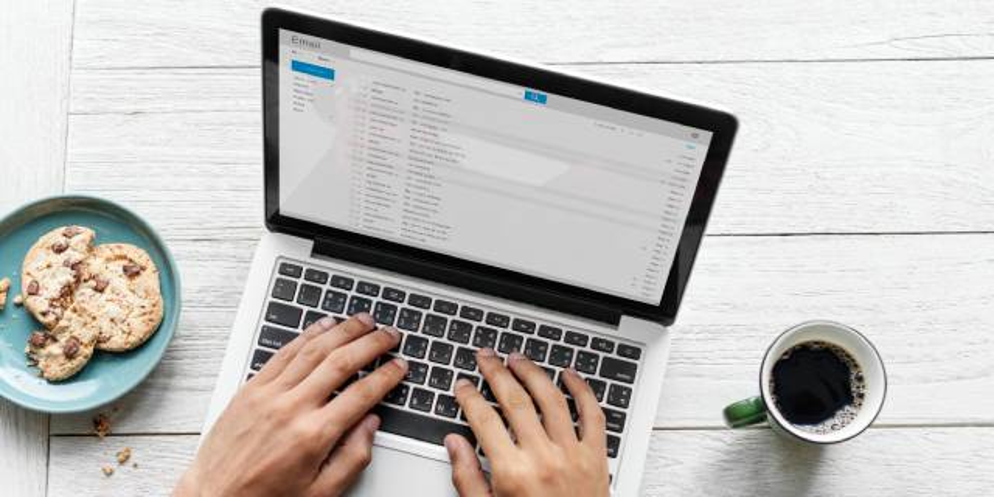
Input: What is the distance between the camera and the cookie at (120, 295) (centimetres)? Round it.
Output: 112 centimetres
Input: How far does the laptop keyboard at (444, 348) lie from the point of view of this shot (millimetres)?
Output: 1087 millimetres
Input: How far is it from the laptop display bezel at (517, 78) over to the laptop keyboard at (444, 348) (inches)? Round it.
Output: 9 inches
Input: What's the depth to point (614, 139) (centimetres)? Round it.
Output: 97 centimetres
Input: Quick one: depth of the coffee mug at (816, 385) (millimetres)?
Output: 1096 millimetres
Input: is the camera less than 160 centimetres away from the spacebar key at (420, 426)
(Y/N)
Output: Y
